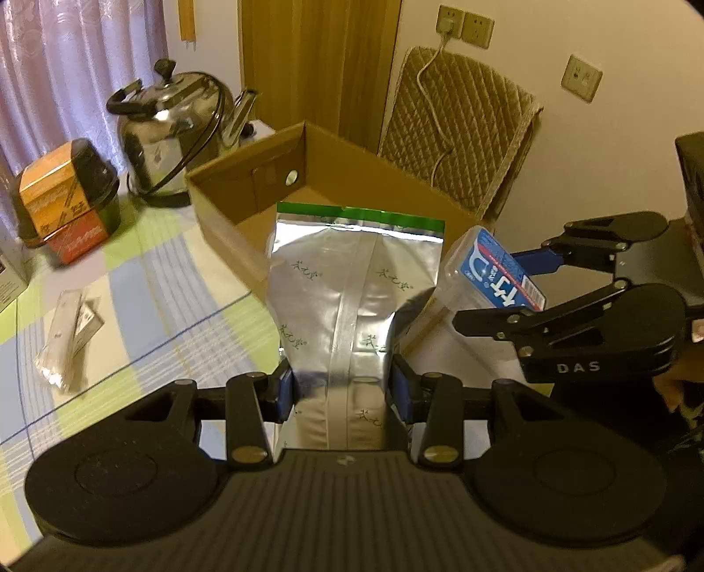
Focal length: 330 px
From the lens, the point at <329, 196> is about 53.6 cm away.
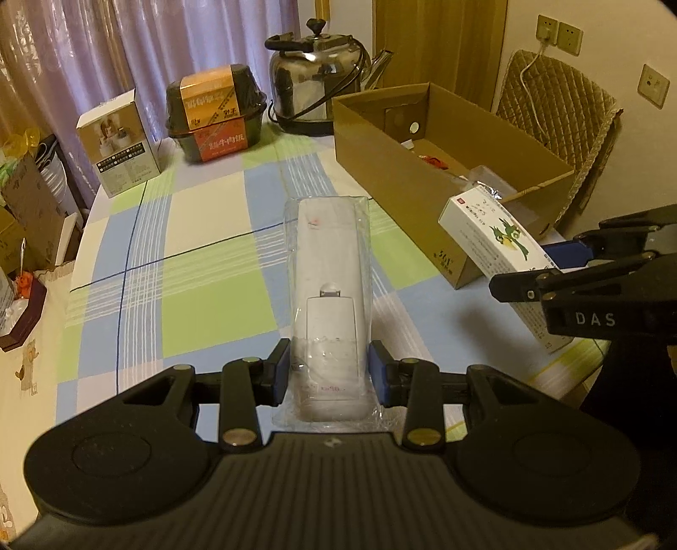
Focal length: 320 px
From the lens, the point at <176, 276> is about 40.4 cm away.
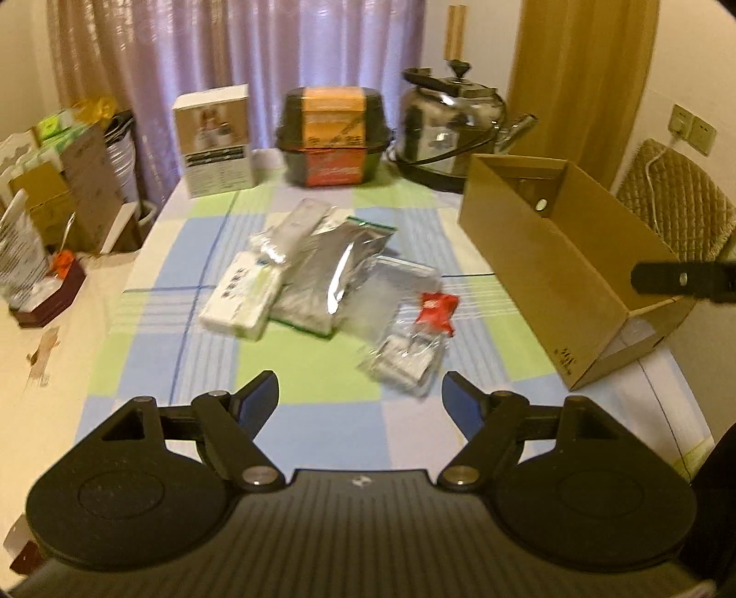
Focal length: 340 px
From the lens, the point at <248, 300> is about 37.6 cm away.
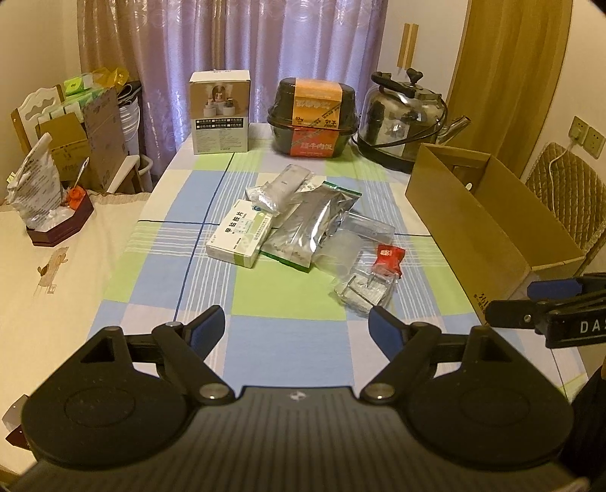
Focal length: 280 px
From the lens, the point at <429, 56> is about 77.3 cm away.
